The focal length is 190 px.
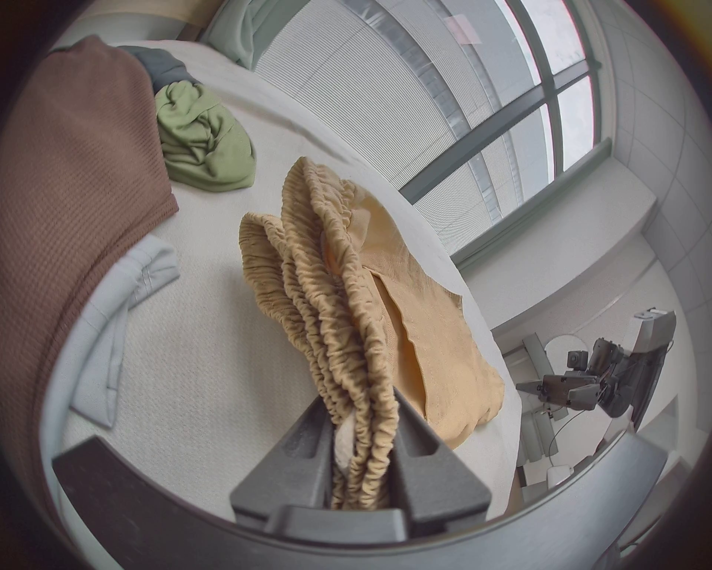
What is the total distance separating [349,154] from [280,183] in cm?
56.9

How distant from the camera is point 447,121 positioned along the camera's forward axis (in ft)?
3.136

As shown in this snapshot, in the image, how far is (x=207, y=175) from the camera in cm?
10.5

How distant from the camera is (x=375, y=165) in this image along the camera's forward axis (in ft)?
3.778

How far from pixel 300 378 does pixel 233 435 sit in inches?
1.83

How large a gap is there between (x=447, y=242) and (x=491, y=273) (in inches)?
23.31

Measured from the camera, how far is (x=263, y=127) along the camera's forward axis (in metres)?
0.230

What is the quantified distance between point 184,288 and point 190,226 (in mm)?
45

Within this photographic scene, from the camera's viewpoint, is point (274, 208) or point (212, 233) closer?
point (212, 233)

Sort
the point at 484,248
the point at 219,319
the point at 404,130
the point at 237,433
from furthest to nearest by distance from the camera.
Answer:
the point at 484,248 > the point at 404,130 > the point at 219,319 > the point at 237,433

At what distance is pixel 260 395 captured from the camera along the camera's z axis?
0.261 ft

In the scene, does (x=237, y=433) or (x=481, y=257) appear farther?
(x=481, y=257)

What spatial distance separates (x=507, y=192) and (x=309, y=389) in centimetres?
217.3

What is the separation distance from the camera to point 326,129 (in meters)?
0.667

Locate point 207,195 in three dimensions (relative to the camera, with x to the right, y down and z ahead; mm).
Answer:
(-110, -67, 113)

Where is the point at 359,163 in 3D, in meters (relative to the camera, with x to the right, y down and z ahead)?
(0.013, -0.470, 0.664)

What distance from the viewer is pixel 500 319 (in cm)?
163.2

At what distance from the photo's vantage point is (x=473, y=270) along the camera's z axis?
6.212ft

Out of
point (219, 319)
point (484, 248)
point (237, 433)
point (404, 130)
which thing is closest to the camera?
point (237, 433)

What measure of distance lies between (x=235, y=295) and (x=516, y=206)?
95.10 inches

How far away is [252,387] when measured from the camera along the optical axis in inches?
3.13

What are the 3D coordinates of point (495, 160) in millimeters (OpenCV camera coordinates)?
(1111, -996, 1148)

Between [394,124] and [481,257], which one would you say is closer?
[394,124]
